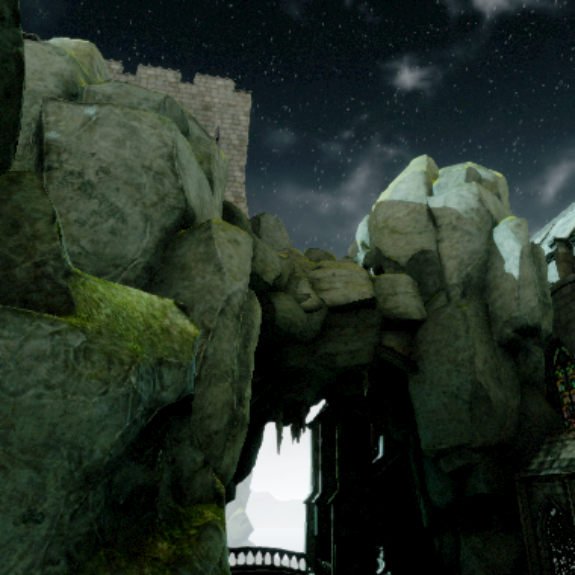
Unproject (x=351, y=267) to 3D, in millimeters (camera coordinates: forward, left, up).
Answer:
(22884, -3117, 1016)

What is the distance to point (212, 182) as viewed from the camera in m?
13.7

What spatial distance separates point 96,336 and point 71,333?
29 cm

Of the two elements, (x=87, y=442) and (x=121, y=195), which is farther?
(x=121, y=195)

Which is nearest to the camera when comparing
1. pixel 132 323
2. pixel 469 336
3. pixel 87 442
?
pixel 87 442

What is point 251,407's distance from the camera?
22.2 metres

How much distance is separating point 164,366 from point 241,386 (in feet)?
18.0

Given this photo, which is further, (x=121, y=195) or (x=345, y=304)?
(x=345, y=304)

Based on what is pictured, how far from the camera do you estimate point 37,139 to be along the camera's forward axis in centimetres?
1102

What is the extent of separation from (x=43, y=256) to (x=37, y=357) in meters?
1.62

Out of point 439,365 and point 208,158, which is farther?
point 439,365

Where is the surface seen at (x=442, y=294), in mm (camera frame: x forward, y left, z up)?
(23009, -7569, -292)

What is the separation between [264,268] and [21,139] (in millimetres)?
9239

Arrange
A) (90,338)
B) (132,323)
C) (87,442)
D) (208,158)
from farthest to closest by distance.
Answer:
(208,158), (132,323), (90,338), (87,442)

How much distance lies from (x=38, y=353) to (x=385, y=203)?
24.7 m

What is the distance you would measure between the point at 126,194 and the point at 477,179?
20810 mm

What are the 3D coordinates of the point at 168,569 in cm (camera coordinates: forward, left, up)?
(574, 132, -319)

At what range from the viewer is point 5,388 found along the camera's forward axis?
4715mm

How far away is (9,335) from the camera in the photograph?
4912 millimetres

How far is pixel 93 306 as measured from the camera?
20.0 ft

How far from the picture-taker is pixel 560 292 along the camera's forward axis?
23522 mm

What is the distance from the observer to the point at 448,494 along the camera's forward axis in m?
21.1

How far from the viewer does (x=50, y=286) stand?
601 cm
